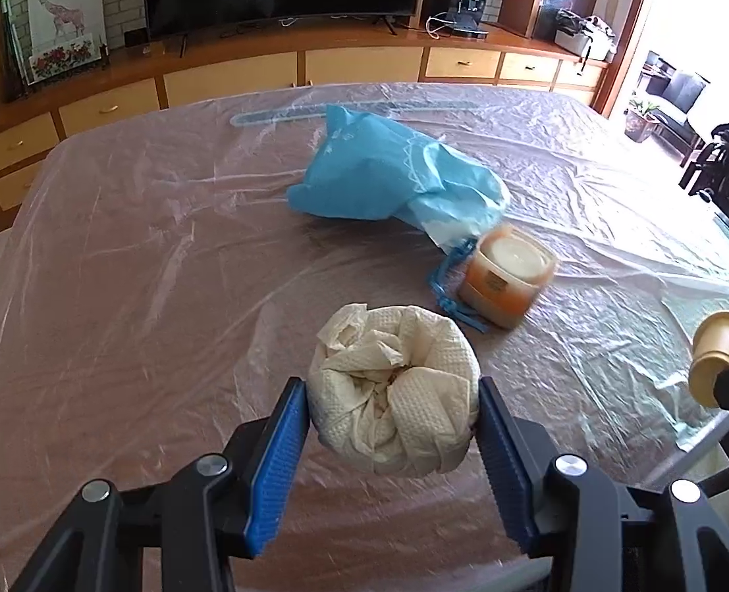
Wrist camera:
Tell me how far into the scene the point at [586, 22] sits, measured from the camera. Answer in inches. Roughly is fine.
66 inches
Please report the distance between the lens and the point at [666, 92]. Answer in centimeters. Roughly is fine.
239 centimeters
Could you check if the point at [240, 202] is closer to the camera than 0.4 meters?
Yes
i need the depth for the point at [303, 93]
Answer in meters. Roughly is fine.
0.39 meters
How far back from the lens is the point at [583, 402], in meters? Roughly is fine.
0.19 meters
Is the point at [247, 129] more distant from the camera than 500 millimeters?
No
